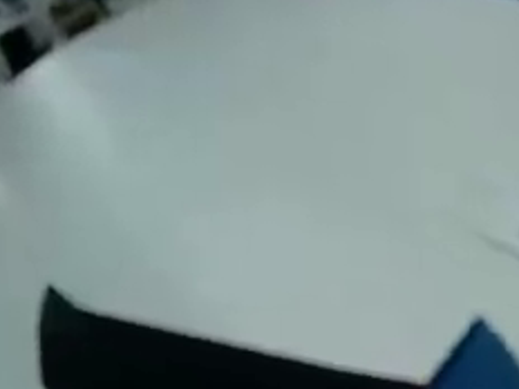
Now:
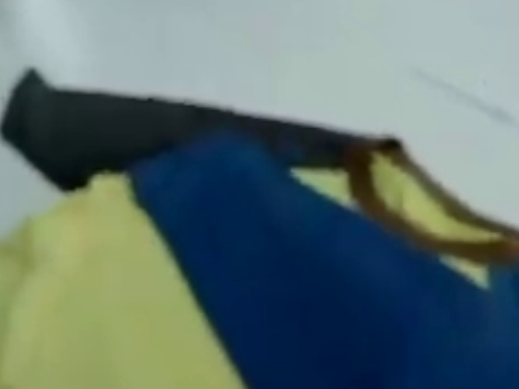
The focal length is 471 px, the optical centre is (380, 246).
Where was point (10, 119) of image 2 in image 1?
[48, 366]
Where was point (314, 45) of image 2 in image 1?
[365, 210]
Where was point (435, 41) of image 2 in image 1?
[499, 169]
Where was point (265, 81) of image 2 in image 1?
[326, 294]
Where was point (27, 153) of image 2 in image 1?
out of view
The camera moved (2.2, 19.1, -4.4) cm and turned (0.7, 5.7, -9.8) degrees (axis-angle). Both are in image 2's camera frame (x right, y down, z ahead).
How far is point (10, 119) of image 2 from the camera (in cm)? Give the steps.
In image 1: (48, 366)
Lens distortion: too large to triangulate
Depth by eye ~ 35.9 cm
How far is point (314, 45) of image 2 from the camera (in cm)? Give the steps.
In image 1: (365, 210)
Lens distortion: too large to triangulate
Depth by eye ~ 49.0 cm
